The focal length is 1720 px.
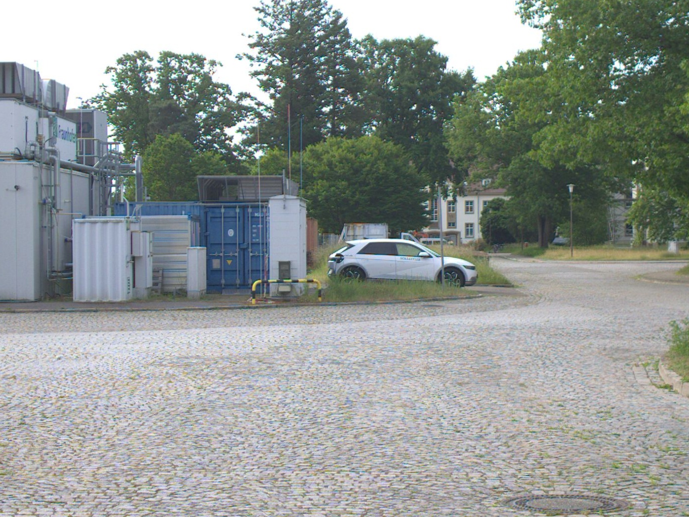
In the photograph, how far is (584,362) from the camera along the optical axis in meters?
23.9

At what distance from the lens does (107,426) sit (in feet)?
47.3

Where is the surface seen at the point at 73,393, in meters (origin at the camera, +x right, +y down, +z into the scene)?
(-2.75, 1.36, 17.36)

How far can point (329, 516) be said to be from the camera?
32.4 ft

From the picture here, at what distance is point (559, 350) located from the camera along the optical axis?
85.4 feet

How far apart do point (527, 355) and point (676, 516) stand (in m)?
14.7

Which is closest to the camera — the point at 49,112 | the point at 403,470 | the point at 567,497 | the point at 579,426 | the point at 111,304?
the point at 567,497

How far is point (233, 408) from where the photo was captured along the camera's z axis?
53.5 ft

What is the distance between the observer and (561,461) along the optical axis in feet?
41.0

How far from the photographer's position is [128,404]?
16.4 meters

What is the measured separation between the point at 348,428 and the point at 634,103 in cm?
5246

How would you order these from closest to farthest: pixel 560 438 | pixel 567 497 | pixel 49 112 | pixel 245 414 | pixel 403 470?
1. pixel 567 497
2. pixel 403 470
3. pixel 560 438
4. pixel 245 414
5. pixel 49 112

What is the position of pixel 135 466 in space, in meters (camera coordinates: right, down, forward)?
(-1.47, 1.45, 12.07)

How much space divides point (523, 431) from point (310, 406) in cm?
281

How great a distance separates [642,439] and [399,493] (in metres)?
3.76

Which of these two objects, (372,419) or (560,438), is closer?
(560,438)

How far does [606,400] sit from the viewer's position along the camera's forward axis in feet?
59.2

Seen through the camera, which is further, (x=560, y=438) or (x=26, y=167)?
(x=26, y=167)

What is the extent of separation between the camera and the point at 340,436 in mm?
13918

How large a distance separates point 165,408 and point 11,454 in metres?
3.66

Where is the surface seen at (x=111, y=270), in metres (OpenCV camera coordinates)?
(-5.76, 0.29, 42.44)

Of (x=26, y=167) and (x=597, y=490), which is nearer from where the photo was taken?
(x=597, y=490)

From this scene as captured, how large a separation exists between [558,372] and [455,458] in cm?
964
